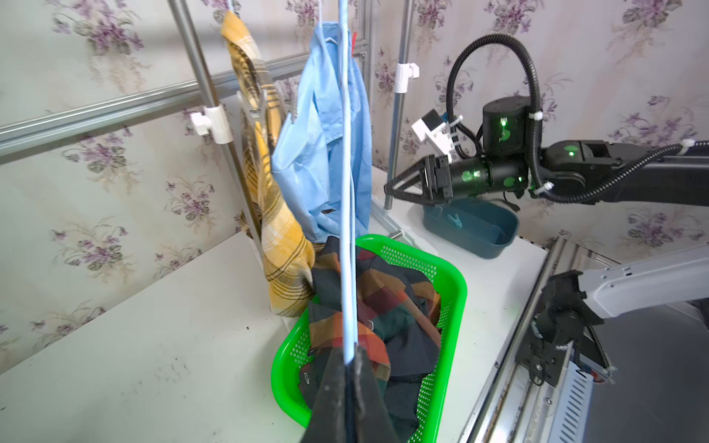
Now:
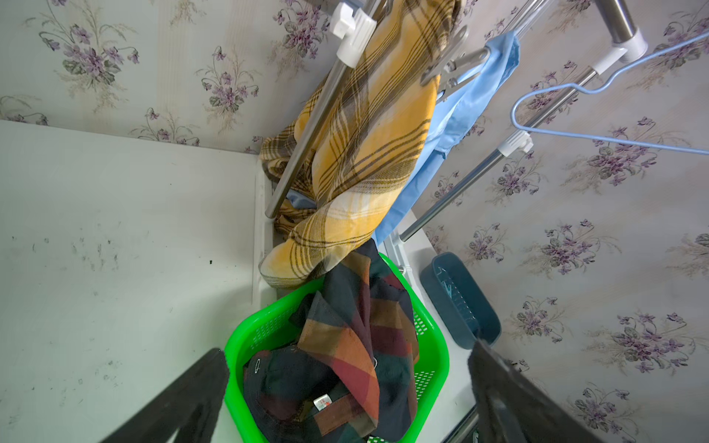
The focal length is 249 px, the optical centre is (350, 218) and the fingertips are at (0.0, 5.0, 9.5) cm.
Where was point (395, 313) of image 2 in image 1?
[373, 278]
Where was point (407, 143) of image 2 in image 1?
[265, 177]
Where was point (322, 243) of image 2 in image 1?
[278, 270]
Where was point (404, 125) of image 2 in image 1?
[260, 166]
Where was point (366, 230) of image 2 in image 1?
[295, 242]
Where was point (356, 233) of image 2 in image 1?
[291, 249]
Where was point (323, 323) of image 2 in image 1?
[320, 320]
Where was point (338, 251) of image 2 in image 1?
[298, 266]
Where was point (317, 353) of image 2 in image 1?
[322, 343]
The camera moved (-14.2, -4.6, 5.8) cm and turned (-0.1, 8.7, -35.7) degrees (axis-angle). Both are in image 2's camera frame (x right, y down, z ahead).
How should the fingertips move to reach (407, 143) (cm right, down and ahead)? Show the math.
Same point in image 1: (265, 177)
Lens distortion: small
Without the rotation = (265, 177) rotated by (0.1, -8.7, 35.7) degrees = (266, 118)
Parallax in x = 266 - 407 = -141 px
Pixels from centre = 266 - 350 = -84 px
Depth = (focal length × move right - pixels from centre × move ahead) / parallax = (249 × (-14.2) - (-84) × 5.8) / (-141) = (-3535.8 - (-487.2)) / (-141) = -3048.6 / (-141) = 21.6 cm
Right of the camera ≈ 4.9 cm
Down from the camera ≈ -6.1 cm
From the fingertips = (right, down, depth) - fingertips = (4.9, -6.1, 21.6) - (0.0, 5.0, 9.5) = (4.9, -11.1, 12.1) cm
Would closing now pinch that exact spot? no
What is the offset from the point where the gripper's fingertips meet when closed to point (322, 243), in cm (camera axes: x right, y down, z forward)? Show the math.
Same point in image 1: (278, 270)
Lens distortion: small
Without the rotation = (278, 270) rotated by (0.1, -8.7, 35.7) degrees = (219, 206)
Parallax in x = 219 - 322 = -103 px
Pixels from centre = 219 - 350 = -131 px
Depth = (focal length × move right - pixels from centre × move ahead) / parallax = (249 × (-14.2) - (-131) × 5.8) / (-103) = (-3535.8 - (-759.8)) / (-103) = -2776 / (-103) = 27.0 cm
Right of the camera ≈ -3.1 cm
Down from the camera ≈ 2.5 cm
From the fingertips = (right, down, depth) - fingertips = (-3.1, 2.5, 27.0) - (0.0, 5.0, 9.5) = (-3.1, -2.5, 17.5) cm
Would closing now pinch that exact spot? no
